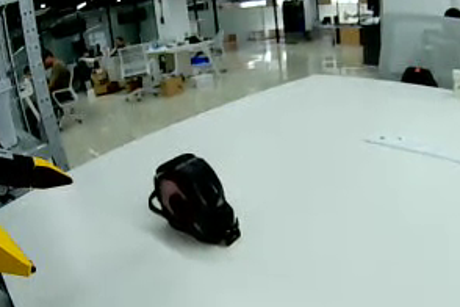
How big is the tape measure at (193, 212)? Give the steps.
Physical span ≈ 9.8 cm
Edges: (170, 160), (207, 243)
Apparent span = √((207 − 170)² + (243 − 160)²) = 91 px
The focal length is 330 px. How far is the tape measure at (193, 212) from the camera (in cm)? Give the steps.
Depth = focal length × physical span / apparent span = 330 × 9.8 / 91 = 35.5 cm
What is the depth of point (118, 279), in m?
0.313
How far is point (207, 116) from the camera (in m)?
0.800
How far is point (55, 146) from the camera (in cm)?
97.8
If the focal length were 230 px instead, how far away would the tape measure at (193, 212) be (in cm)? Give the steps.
Depth = focal length × physical span / apparent span = 230 × 9.8 / 91 = 24.8 cm
